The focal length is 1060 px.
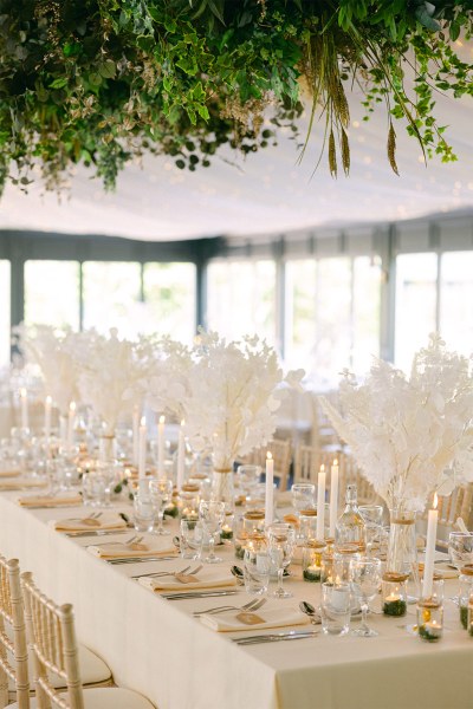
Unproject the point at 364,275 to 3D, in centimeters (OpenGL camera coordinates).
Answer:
(155, 95, -1281)

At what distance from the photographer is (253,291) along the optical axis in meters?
14.9

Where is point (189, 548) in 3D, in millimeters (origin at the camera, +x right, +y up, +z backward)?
(-166, -692, -3768)

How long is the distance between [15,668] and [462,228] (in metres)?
8.89

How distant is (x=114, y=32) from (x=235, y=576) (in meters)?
2.03

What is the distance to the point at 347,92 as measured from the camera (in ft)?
16.5

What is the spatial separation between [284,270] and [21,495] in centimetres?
964

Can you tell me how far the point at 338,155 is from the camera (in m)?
6.76

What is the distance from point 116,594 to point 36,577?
1.05 meters

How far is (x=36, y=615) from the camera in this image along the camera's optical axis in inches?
111

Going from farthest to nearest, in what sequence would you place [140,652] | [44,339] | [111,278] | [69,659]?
[111,278] > [44,339] > [140,652] > [69,659]

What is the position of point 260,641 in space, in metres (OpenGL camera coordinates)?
(0.06, -0.75, -2.79)

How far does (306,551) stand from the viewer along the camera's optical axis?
3492mm

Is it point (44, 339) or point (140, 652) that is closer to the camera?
point (140, 652)

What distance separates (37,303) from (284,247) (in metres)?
3.66

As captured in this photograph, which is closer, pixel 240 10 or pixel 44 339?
pixel 240 10

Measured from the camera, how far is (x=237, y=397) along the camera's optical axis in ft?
14.0

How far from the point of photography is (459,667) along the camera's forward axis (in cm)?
274

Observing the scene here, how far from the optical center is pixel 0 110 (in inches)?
175

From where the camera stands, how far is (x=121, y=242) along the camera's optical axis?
15.6m

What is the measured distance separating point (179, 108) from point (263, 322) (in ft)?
31.5

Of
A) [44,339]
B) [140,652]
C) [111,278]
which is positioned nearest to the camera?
[140,652]

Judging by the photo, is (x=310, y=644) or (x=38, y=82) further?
(x=38, y=82)
